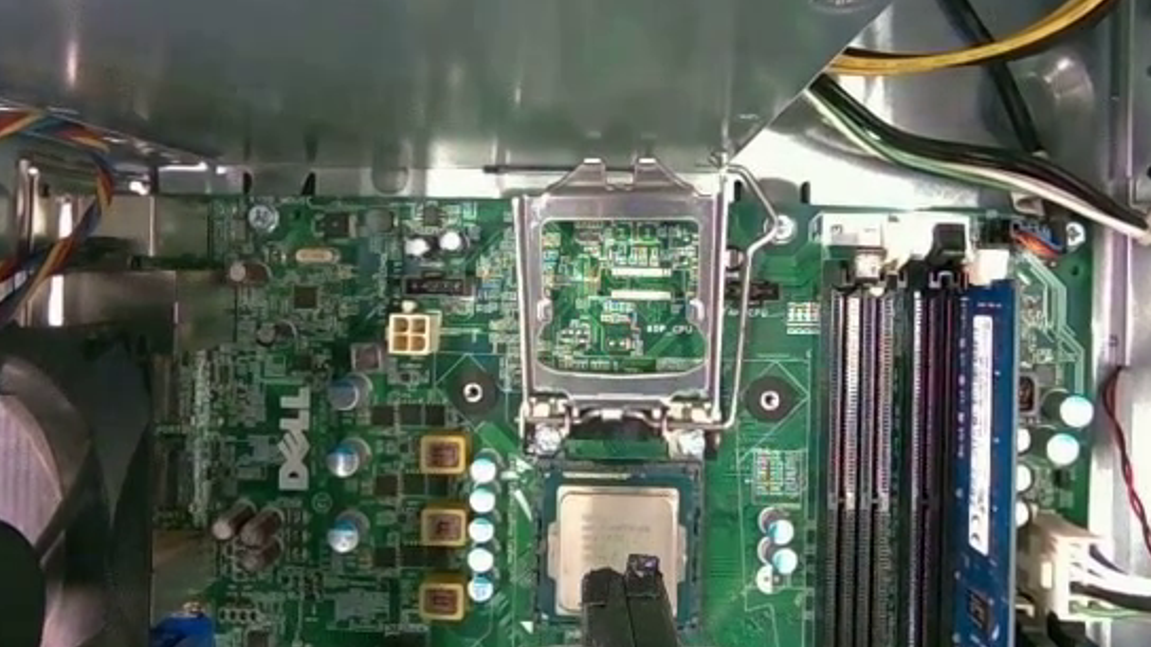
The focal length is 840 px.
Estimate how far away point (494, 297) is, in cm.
21.5
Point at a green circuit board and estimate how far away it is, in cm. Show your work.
Position in the image: (318, 624)
Edges: (172, 479), (817, 479)
Size in pixels = 817 - 172 = 645 px
Real size ≈ 16.7 cm
Depth = focal length * real size / size in pixels = 840 * 16.7 / 645 = 21.7 cm
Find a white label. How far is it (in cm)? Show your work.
Position in the image: (295, 404)
Edges: (292, 489), (295, 394)
Size in pixels = sqrt((295 - 292)^2 + (489 - 394)^2) = 95 px
Real size ≈ 2.5 cm
Depth = focal length * real size / size in pixels = 840 * 2.5 / 95 = 22.1 cm
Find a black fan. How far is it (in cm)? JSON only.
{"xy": [22, 423], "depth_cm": 15.4}
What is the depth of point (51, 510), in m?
0.154
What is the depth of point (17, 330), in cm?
13.8
